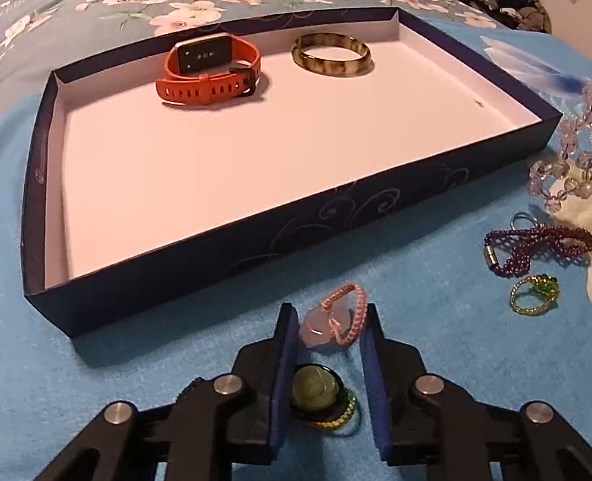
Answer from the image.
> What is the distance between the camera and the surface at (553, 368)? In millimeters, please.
118
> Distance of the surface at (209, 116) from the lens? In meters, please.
0.20
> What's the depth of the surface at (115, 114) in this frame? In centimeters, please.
21
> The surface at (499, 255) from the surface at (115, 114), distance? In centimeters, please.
24
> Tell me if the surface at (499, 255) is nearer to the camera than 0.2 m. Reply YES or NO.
YES.
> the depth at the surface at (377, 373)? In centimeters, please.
9
